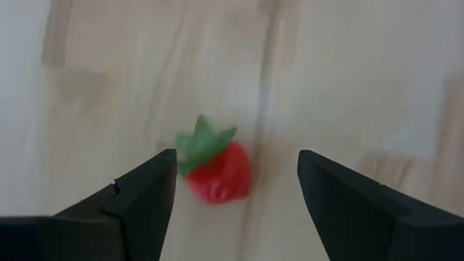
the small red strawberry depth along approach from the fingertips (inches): 0.3
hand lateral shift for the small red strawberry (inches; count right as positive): -0.4
